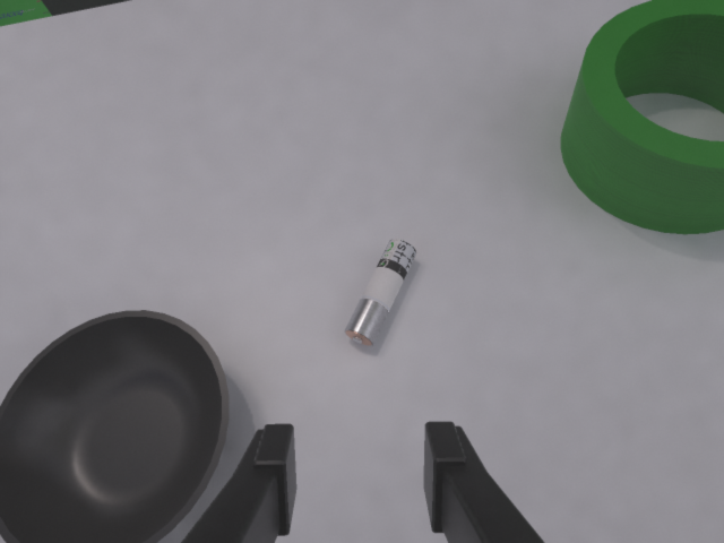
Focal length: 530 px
Judging by eye, the battery seen at (380,292) is 235 mm from the camera.
Pixel (671,463) lies at roughly 202 mm from the camera.
The Euclidean distance from the battery seen at (380,292) to the bowl seen at (111,432) measures 133 mm.
Pixel (468,131) appears at a camera distance of 290 mm.
The distance from the camera to pixel (87,371) is 238 mm.
The camera is separated from the bowl seen at (111,432) by 231 mm.
